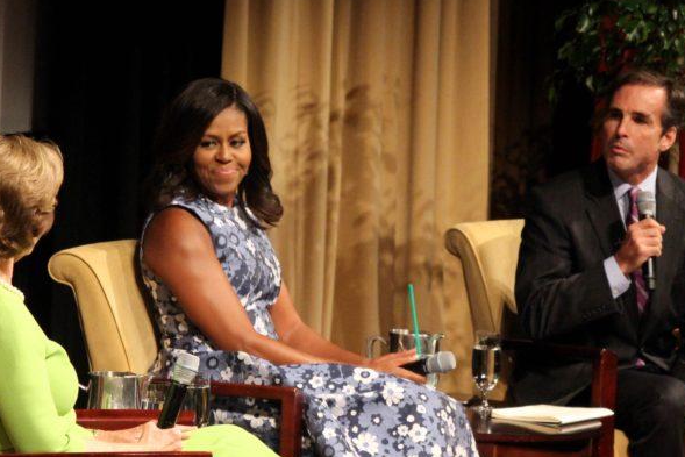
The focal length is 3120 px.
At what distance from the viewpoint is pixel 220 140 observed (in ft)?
23.7

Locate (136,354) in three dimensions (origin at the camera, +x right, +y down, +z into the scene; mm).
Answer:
(-468, 286, 7106)

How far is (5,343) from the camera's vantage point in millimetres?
5143

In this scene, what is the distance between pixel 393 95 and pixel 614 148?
9.25 feet

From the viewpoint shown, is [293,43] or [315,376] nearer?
[315,376]

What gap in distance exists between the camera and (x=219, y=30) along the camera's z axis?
1070 centimetres

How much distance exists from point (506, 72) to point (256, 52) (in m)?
1.94

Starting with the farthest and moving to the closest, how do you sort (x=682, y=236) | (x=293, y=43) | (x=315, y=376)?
(x=293, y=43)
(x=682, y=236)
(x=315, y=376)

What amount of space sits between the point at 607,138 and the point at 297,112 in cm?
237

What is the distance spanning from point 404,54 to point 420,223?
610 mm

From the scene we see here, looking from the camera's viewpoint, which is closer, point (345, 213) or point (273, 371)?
point (273, 371)

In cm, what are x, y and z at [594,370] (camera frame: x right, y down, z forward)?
(62, 35, 771)

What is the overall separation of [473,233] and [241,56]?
1.74m

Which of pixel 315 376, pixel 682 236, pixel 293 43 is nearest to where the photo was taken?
pixel 315 376

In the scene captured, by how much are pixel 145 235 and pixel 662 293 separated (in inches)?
67.7

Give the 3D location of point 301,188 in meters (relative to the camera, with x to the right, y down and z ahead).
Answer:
(-0.14, -0.13, 10.59)

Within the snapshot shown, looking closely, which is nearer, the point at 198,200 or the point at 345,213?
the point at 198,200

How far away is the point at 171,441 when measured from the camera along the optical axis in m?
5.67

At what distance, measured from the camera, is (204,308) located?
694 cm

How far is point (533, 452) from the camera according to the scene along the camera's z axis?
7280 mm

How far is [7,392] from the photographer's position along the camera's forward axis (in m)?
5.13

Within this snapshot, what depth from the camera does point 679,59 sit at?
379 inches

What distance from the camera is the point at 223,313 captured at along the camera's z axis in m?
6.95
